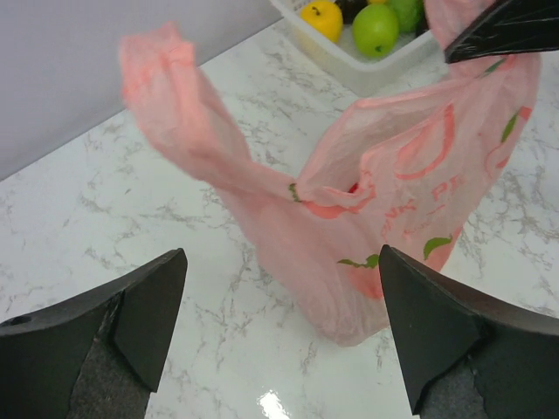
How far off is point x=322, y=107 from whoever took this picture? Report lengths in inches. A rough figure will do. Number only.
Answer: 23
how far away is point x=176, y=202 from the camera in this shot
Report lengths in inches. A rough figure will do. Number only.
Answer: 22
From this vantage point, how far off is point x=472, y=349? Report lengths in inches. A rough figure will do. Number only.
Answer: 3
